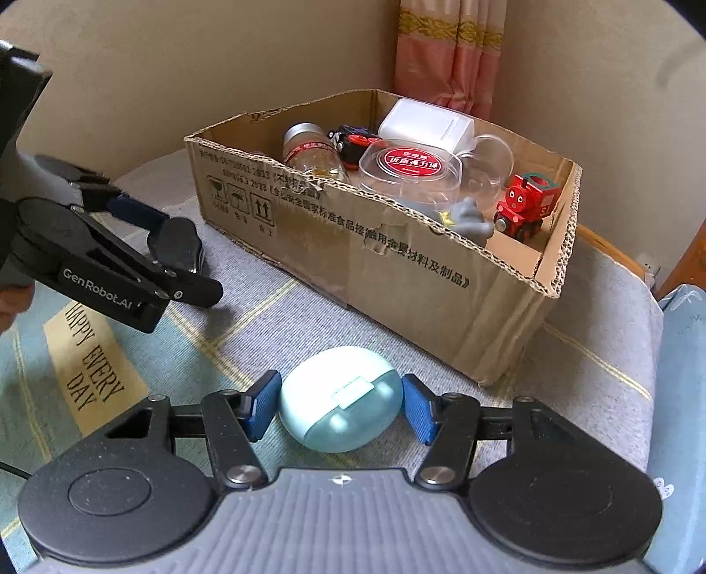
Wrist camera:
Question: The box at (469, 303) is the target. Which way does the pale mint oval case at (342, 397) have to move in the image to reach it, right or left?
Answer: Right

Question: To reach where the red toy train sits, must the pale mint oval case at (342, 397) move closer to the camera or farther from the camera?
Answer: Farther

Question: Seen from the camera, does the box at (469, 303) have to move closer or farther to get over to the red label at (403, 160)?
Answer: Farther

